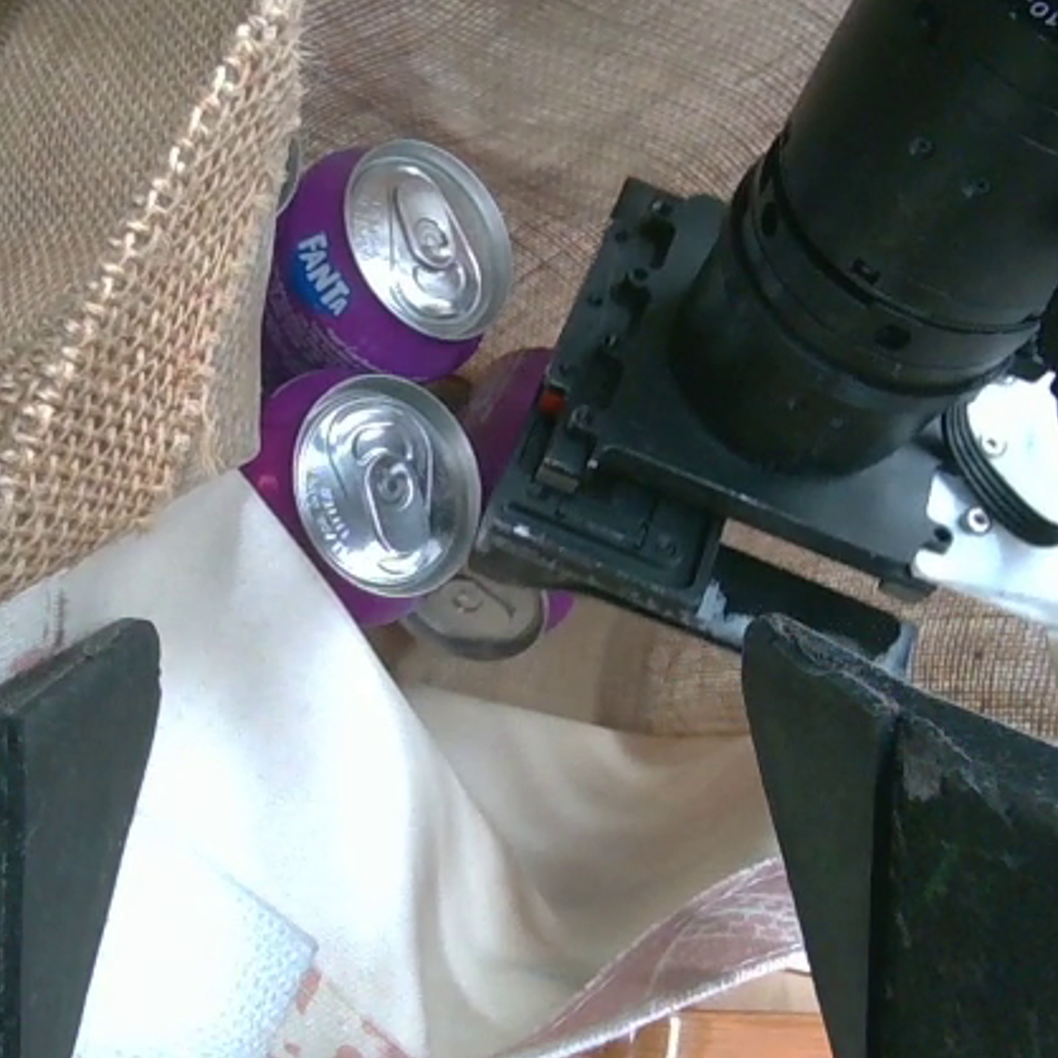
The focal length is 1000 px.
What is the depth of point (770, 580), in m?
0.22
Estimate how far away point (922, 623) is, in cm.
32.2
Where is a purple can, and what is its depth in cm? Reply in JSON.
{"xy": [363, 466], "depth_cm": 23.4}
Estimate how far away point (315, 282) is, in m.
0.25
